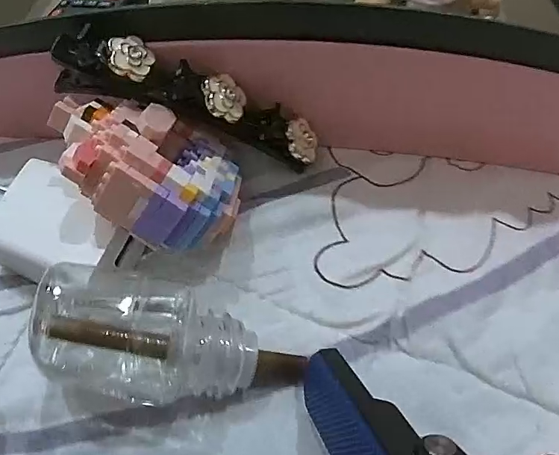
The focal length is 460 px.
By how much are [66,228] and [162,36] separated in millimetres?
67

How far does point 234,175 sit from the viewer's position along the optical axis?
0.467ft

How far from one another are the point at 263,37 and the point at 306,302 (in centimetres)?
7.9

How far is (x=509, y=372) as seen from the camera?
12.3 cm

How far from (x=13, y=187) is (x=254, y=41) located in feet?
0.31

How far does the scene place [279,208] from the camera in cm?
15.4

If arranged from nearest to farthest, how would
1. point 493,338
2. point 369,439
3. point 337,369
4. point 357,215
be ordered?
point 369,439 < point 337,369 < point 493,338 < point 357,215

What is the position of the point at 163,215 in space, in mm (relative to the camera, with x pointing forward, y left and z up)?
(119, 31, 3)

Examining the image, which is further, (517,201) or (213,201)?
(517,201)

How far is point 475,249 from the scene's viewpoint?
14.5 centimetres

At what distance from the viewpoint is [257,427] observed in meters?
0.12

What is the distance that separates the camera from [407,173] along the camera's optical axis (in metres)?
0.16

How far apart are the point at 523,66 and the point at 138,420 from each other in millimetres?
157

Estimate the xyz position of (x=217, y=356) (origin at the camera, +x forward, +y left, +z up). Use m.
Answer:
(0.112, 0.015, -0.032)

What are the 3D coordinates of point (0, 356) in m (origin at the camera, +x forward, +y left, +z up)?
(0.125, 0.088, -0.043)

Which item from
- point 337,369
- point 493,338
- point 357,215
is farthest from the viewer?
point 357,215

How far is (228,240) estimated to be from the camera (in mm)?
148

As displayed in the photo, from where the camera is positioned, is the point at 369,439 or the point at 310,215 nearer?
the point at 369,439

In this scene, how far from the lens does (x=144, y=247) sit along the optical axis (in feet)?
0.46

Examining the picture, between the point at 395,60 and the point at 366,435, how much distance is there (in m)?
0.10

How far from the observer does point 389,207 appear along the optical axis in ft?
0.51

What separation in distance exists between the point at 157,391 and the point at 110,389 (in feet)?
0.04

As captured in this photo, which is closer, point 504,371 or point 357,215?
point 504,371
